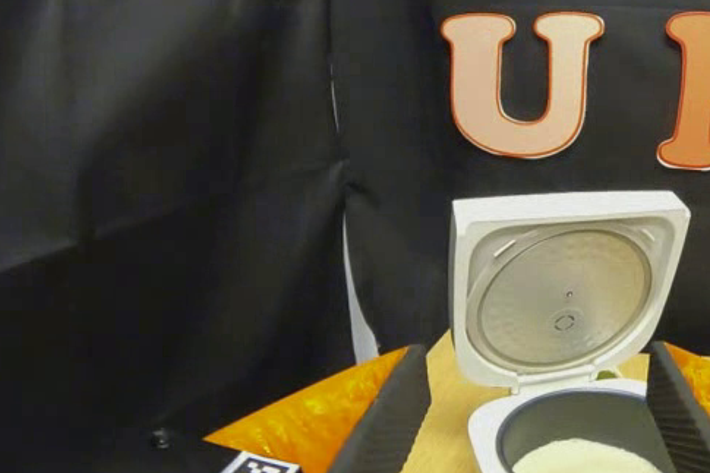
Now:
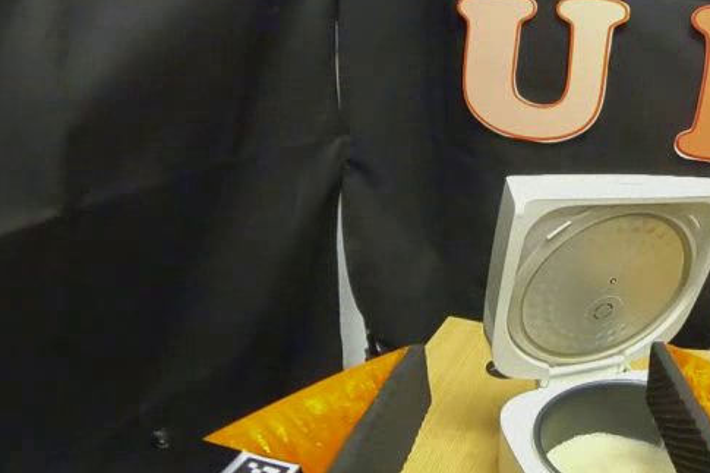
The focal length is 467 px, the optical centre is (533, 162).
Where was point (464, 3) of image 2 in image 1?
[447, 27]
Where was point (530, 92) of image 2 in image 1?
[514, 111]
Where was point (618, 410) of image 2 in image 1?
[589, 417]
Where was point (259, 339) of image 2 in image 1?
[271, 353]
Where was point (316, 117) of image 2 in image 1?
[316, 143]
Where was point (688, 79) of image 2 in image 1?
[667, 89]
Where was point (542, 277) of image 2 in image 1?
[495, 292]
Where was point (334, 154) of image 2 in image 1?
[335, 177]
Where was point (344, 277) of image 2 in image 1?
[353, 294]
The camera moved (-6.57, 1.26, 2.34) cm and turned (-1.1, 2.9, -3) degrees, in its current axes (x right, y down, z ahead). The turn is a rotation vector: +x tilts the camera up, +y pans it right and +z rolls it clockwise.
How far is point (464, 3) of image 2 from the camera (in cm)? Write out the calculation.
Same point in image 1: (447, 27)
Lens distortion: too large to triangulate
Depth by eye: about 82.4 cm
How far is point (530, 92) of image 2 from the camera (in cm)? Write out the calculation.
Same point in image 1: (514, 111)
Lens distortion: too large to triangulate
Depth by eye: about 82.4 cm
